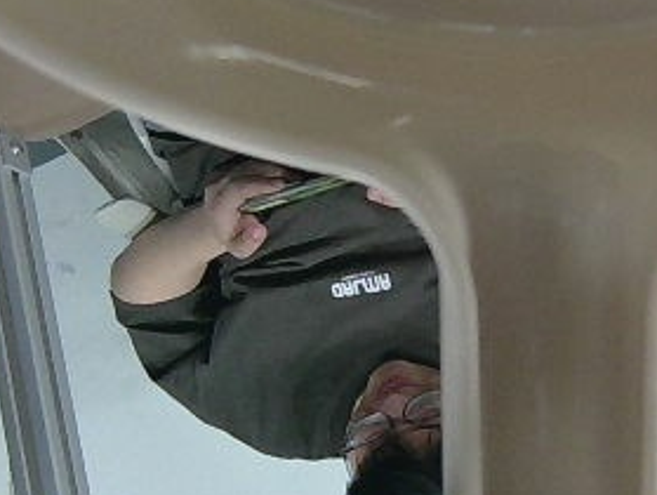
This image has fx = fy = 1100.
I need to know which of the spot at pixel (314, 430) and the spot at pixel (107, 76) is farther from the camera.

spot at pixel (314, 430)

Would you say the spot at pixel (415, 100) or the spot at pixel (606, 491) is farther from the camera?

spot at pixel (415, 100)

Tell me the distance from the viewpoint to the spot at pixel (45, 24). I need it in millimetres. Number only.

147

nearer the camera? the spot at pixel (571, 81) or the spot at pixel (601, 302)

spot at pixel (601, 302)

